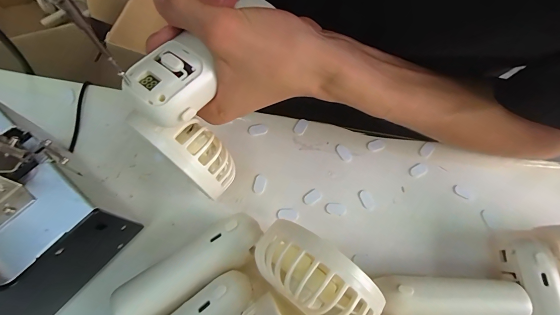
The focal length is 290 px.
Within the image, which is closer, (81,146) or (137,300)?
(137,300)

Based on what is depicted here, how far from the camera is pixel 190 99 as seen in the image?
168 millimetres

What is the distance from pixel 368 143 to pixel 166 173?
19.6cm

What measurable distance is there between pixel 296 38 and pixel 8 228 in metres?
0.196

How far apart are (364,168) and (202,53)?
179mm

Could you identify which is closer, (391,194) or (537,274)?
(537,274)

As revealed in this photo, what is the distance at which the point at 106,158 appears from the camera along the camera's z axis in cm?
26.6

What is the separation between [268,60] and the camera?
15.9 cm

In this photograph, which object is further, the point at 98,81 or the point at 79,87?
the point at 98,81

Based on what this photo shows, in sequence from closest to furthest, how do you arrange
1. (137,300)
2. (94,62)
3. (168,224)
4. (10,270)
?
(10,270) < (137,300) < (168,224) < (94,62)

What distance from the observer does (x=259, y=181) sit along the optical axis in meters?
0.264

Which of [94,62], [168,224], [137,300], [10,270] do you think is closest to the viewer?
[10,270]

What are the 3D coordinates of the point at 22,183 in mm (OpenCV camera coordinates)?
(-157, 16, 174)

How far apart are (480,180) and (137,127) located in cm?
30.2

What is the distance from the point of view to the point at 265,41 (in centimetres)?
15.6

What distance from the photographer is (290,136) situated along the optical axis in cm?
28.2

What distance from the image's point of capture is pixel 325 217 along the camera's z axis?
256 millimetres

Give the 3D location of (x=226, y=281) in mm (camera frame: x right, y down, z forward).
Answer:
(-36, 83, 191)

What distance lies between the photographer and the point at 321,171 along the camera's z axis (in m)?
0.271

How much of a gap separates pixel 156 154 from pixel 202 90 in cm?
12.5

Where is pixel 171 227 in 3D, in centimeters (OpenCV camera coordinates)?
(-9.3, 6.0, 24.7)

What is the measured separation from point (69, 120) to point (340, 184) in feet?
0.867

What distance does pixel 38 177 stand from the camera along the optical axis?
0.580 ft
